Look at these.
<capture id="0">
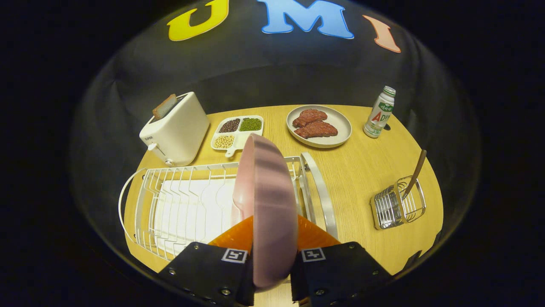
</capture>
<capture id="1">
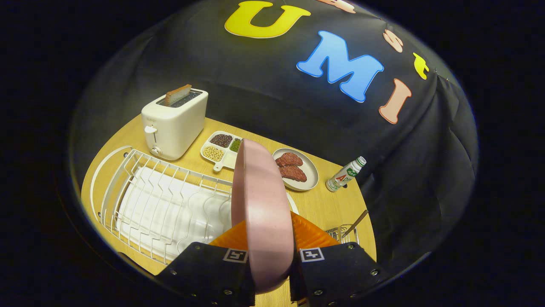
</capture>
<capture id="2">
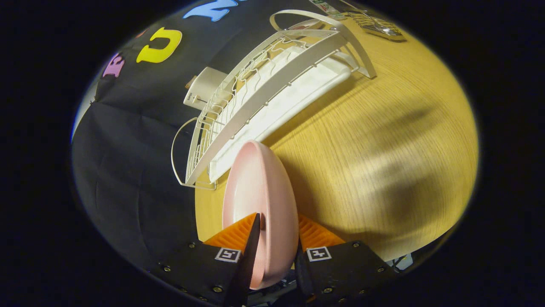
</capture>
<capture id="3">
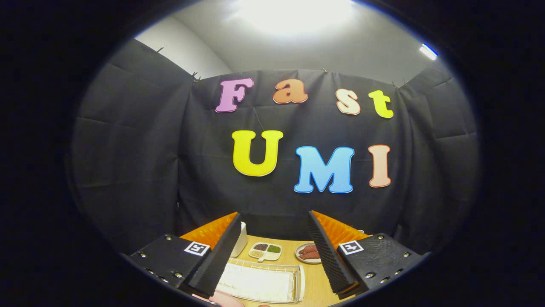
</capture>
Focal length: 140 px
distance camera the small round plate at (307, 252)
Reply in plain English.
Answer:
About 53.9 cm.
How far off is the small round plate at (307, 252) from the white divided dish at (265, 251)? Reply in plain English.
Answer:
It's about 21.4 cm.
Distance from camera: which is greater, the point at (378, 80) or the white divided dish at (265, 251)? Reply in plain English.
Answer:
I think the point at (378, 80).
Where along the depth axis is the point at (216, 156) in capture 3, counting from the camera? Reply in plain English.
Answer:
It's 83.7 cm away.
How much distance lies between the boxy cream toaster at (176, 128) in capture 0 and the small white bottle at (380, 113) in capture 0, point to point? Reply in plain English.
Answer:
They're about 53.7 cm apart.
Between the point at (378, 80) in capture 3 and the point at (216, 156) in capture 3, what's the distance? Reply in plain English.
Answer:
Roughly 147.1 cm in a straight line.
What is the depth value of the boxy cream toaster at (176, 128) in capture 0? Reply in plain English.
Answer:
Approximately 27.4 cm.
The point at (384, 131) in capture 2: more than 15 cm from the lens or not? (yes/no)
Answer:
No
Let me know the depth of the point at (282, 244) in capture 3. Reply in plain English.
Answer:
Roughly 66.5 cm.
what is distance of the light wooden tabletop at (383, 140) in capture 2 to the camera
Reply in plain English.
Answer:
Approximately 9.4 cm.
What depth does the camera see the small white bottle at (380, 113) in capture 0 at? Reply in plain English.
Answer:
28.9 cm.
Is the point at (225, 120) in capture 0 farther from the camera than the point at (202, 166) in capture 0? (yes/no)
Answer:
Yes
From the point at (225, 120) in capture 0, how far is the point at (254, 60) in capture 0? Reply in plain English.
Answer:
Somewhere around 28.5 cm.
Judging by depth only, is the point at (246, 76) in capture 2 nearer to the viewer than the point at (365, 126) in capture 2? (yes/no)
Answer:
No
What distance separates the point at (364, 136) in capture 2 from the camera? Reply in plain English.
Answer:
I'd say 10.9 cm.
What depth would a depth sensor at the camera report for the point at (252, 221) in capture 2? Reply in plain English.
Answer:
Maybe 11.9 cm.
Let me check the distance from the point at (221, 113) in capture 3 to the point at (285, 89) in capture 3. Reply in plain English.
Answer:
I get 46.8 cm.
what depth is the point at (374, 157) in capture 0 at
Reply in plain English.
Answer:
The point at (374, 157) in capture 0 sits about 32.3 cm away.
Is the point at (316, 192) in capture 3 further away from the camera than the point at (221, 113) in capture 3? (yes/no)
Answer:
No
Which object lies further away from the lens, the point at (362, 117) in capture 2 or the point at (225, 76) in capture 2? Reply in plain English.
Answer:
Looks like the point at (225, 76) in capture 2.
